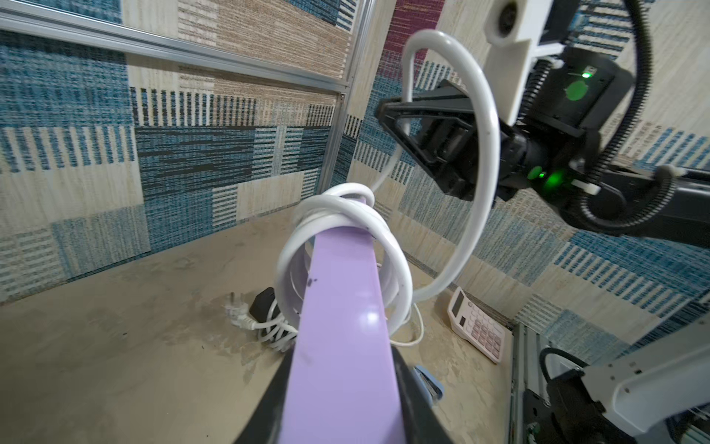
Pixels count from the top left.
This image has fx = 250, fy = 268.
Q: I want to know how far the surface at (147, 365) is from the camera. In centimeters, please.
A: roughly 36 centimeters
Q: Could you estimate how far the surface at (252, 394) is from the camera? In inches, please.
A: roughly 15 inches
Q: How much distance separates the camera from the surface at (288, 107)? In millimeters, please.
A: roughly 671 millimeters
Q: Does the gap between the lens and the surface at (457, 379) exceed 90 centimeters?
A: no
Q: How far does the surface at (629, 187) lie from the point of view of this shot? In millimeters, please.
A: roughly 238 millimeters
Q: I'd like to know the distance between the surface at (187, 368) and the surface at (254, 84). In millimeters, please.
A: roughly 531 millimeters
